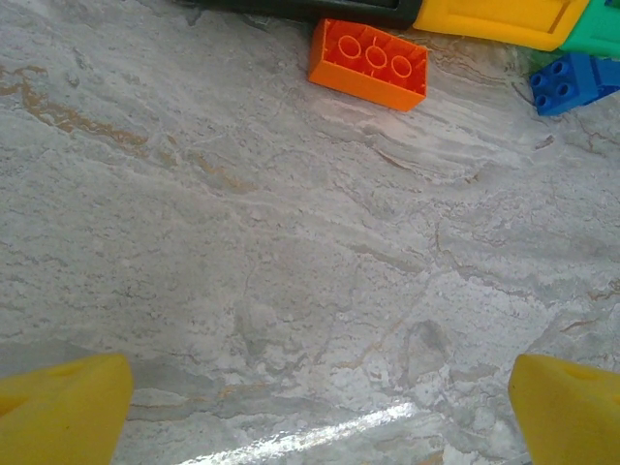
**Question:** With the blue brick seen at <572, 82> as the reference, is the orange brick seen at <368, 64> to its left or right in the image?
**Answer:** Left

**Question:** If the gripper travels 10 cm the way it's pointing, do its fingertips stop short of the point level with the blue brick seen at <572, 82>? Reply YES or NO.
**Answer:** YES

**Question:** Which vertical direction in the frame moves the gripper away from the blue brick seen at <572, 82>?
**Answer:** Down

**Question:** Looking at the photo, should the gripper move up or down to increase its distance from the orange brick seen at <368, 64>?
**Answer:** Down

